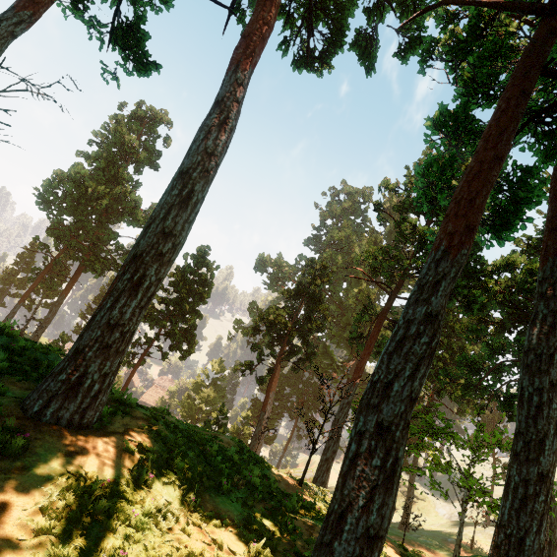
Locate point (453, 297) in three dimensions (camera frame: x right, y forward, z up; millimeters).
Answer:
(14868, 26206, -1663)

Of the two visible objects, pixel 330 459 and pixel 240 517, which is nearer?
pixel 240 517

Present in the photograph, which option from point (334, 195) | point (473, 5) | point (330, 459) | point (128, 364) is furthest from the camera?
point (334, 195)

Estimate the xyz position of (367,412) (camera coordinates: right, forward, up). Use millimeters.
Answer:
(1007, 3483, -1517)

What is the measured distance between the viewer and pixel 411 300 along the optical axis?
13.0 ft

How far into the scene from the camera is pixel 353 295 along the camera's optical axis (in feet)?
197

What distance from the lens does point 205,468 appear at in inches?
336

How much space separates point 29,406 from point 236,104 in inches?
355

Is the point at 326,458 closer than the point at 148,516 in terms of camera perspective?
No

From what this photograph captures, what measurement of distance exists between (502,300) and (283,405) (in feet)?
148

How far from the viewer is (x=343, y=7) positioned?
17134mm

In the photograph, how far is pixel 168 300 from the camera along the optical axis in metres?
34.4

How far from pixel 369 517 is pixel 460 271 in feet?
10.2

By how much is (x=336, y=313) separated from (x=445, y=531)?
3509 centimetres

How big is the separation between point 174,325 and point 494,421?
64.1m

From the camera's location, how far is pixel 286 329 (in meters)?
33.2

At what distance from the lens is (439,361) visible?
3701 cm

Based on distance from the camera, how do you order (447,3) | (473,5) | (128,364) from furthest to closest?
(128,364) → (447,3) → (473,5)

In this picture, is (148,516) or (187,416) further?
(187,416)

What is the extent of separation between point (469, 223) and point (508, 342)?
23485 millimetres

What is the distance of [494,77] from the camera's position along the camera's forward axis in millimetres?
7654

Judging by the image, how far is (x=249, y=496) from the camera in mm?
8749

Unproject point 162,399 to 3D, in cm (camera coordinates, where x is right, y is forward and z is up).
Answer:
(-2603, 7163, -2736)
